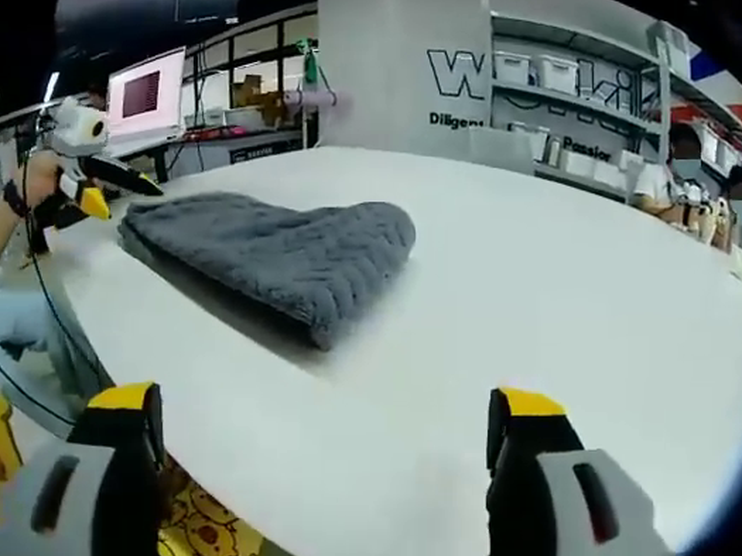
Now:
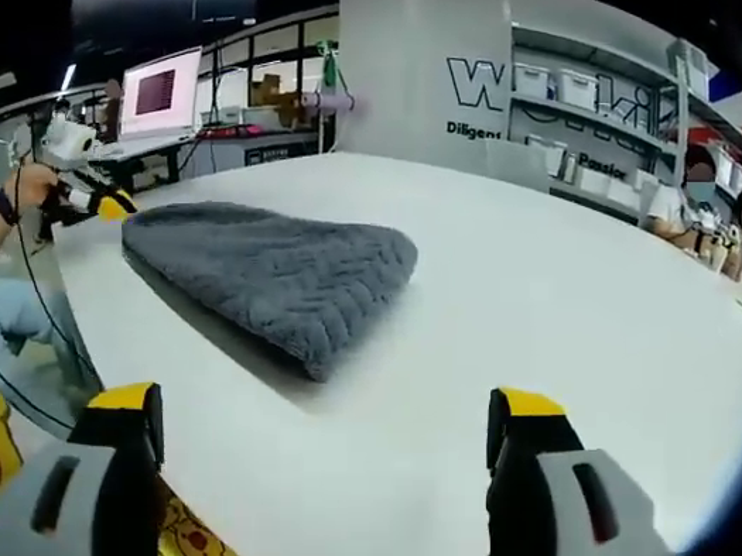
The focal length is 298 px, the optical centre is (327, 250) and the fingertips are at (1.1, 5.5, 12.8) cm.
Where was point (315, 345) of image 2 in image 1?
[322, 309]
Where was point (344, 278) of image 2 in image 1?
[351, 252]
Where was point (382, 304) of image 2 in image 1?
[385, 280]
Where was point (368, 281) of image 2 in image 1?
[373, 256]
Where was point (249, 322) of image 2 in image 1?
[255, 289]
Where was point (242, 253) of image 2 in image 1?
[246, 232]
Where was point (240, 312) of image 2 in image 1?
[247, 281]
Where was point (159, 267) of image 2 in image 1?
[162, 245]
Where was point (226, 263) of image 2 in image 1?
[231, 241]
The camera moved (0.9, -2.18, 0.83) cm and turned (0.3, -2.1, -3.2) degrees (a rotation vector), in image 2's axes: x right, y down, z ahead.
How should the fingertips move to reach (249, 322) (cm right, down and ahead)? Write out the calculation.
In image 1: (255, 289)
Lens distortion: small
With the camera's turn undone = (255, 289) rotated by (-0.3, 2.1, 3.2) degrees = (264, 287)
Shift in y = 287 − 322 = -35 px
Pixels from centre = 287 − 250 = 37 px
Depth = (focal length × move down − pixels from centre × move ahead) / shift = (298 × (-2.18) − 37 × 0.83) / (-35) = (-649.64 − 30.71) / (-35) = -680.35 / (-35) = 19.4 cm
Right of the camera ≈ -5.3 cm
Down from the camera ≈ 4.9 cm
From the fingertips = (right, down, depth) − fingertips = (-5.3, 4.9, 19.4) − (1.1, 5.5, 12.8) = (-6.4, -0.6, 6.6) cm
Between the fingers? no
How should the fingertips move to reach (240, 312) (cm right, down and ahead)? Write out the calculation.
In image 1: (247, 281)
Lens distortion: small
With the camera's turn undone = (247, 281) rotated by (-0.3, 2.1, 3.2) degrees = (257, 278)
Shift in y = 278 − 312 = -34 px
Pixels from centre = 278 − 250 = 28 px
Depth = (focal length × move down − pixels from centre × move ahead) / shift = (298 × (-2.18) − 28 × 0.83) / (-34) = (-649.64 − 23.24) / (-34) = -672.88 / (-34) = 19.8 cm
Right of the camera ≈ -6.0 cm
Down from the camera ≈ 4.3 cm
From the fingertips = (right, down, depth) − fingertips = (-6.0, 4.3, 19.8) − (1.1, 5.5, 12.8) = (-7.1, -1.2, 7.0) cm
Between the fingers? no
